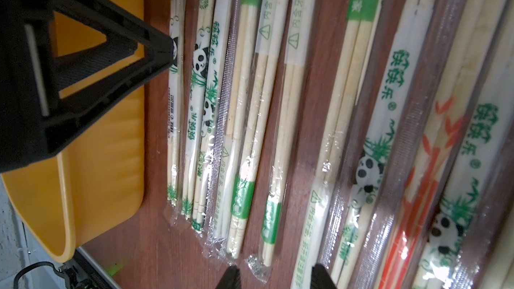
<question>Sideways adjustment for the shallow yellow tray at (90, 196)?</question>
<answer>5.4 inches left.</answer>
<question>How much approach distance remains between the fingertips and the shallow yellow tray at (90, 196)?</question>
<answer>About 3.0 inches.</answer>
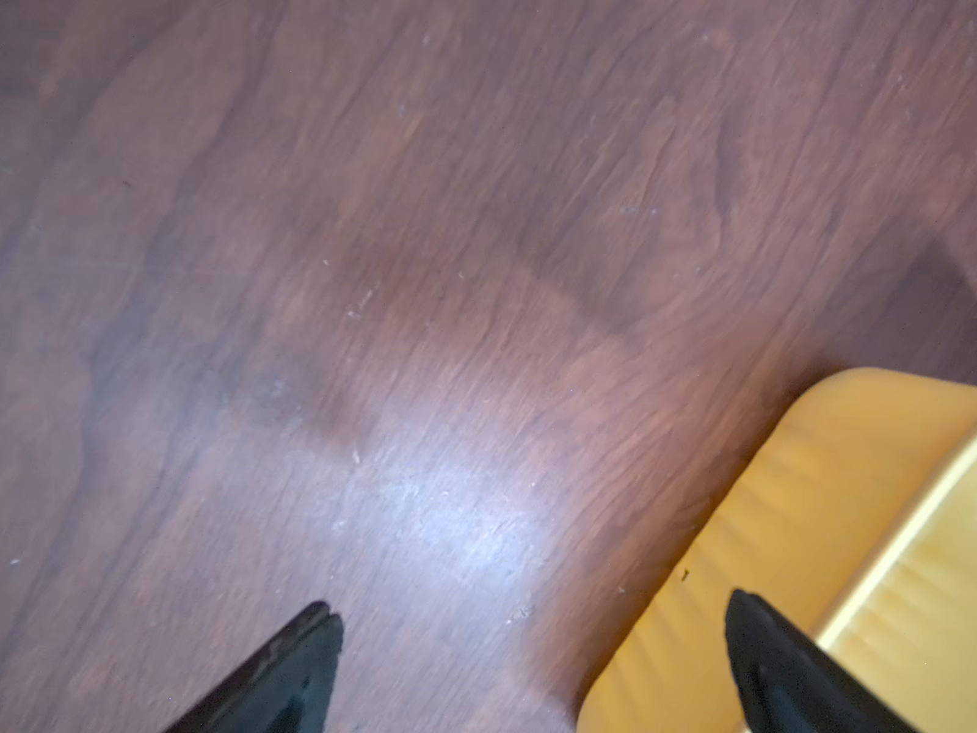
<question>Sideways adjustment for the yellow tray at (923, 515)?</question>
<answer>4.6 inches right.</answer>
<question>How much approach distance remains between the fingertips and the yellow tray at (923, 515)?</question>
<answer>About 1.2 inches.</answer>
